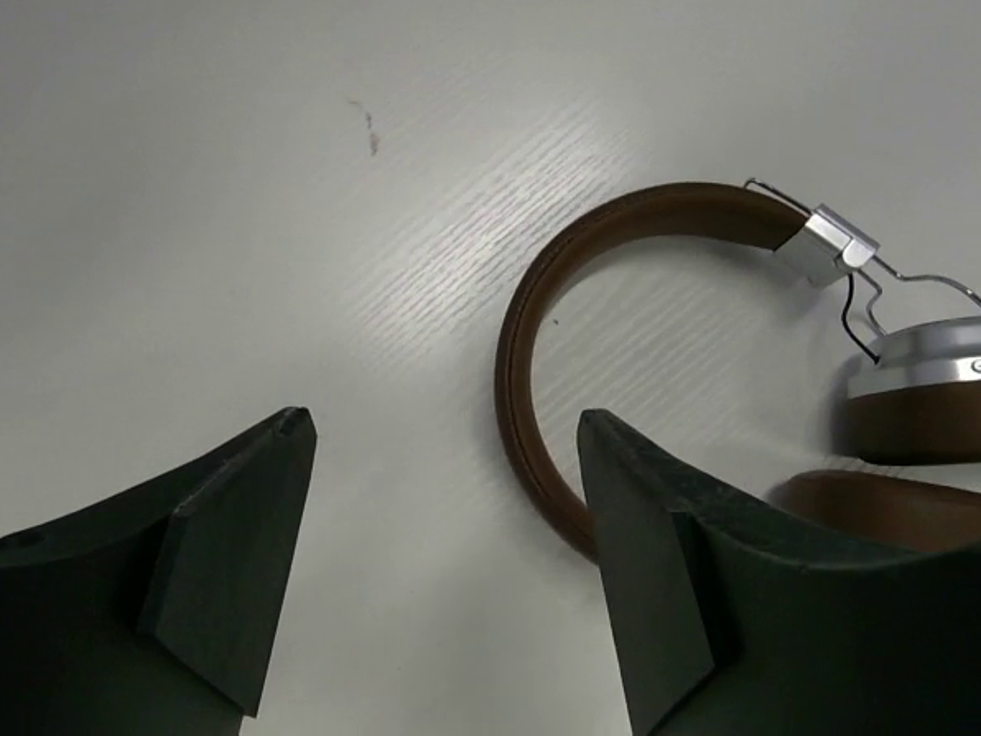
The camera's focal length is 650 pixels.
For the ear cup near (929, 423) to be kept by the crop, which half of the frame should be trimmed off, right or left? Left
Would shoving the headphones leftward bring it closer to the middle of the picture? Yes
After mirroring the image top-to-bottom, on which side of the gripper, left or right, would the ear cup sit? Right
